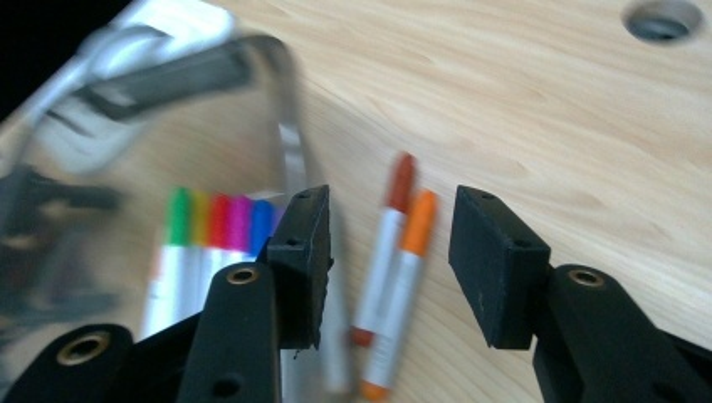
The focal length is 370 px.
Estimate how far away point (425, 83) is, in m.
0.31
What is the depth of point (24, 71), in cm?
55.0
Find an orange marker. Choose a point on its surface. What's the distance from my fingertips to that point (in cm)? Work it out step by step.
Where the fingertips would meet: at (384, 222), depth ≈ 11.2 cm
Orange marker: at (370, 311), depth ≈ 22.6 cm
Ahead = object depth - fingertip depth = 22.6 - 11.2 = 11.4 cm
Right of the fingertips ≈ 0.0 cm
Down from the fingertips ≈ 6.2 cm
Total distance = √(ahead² + right² + down²) = √(11.4² + 0.0² + 6.2²) = 13.0 cm
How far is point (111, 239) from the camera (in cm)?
32.4
